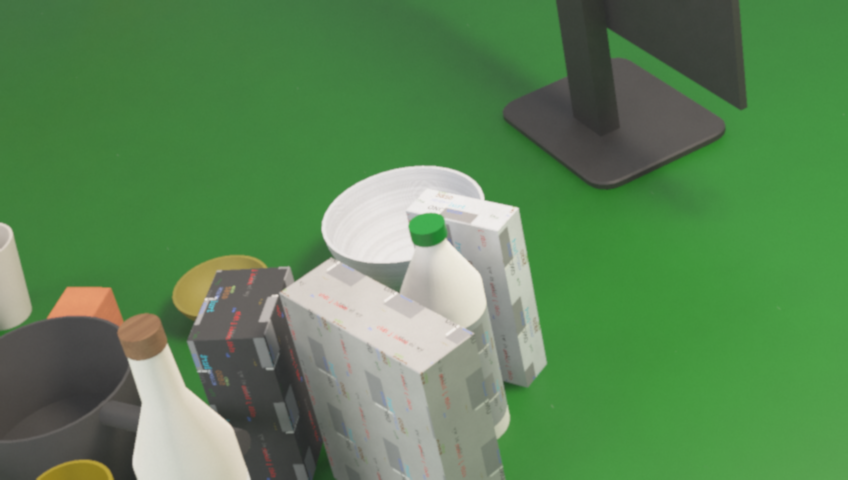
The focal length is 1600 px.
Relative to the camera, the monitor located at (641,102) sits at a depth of 1.76 m.
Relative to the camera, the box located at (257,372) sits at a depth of 1.30 m.
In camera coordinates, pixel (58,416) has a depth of 1.51 m.
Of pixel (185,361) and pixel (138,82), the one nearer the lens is pixel (185,361).
